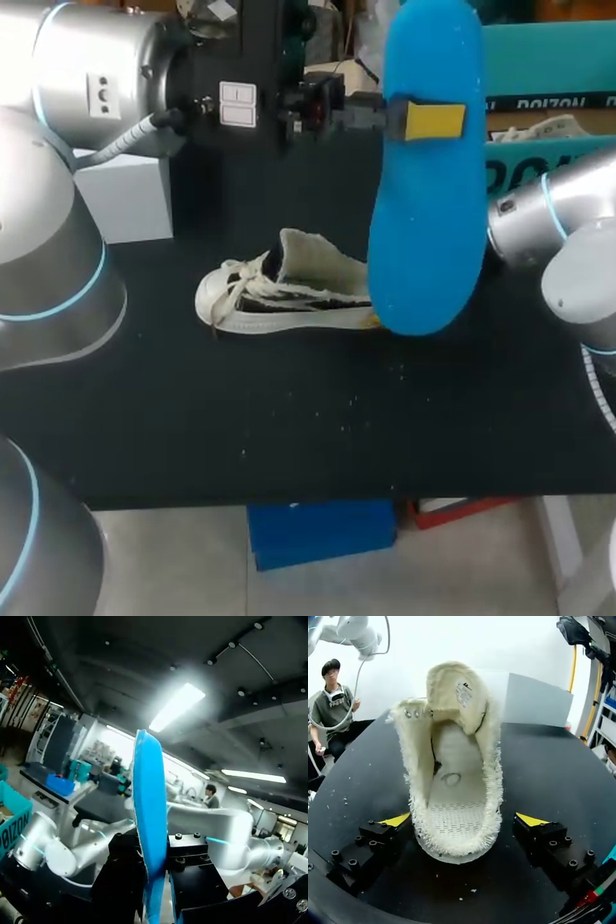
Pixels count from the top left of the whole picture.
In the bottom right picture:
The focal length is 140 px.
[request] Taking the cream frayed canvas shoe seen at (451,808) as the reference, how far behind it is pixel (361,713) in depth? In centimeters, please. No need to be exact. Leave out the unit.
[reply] 115
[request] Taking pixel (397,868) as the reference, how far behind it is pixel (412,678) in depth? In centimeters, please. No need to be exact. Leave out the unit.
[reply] 107
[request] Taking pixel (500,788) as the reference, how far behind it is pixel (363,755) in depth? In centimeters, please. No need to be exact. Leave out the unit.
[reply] 12
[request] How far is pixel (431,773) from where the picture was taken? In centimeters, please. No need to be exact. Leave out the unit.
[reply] 15
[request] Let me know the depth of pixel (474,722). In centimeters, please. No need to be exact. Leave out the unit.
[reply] 15
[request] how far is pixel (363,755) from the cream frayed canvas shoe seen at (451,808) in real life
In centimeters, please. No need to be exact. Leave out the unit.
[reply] 21
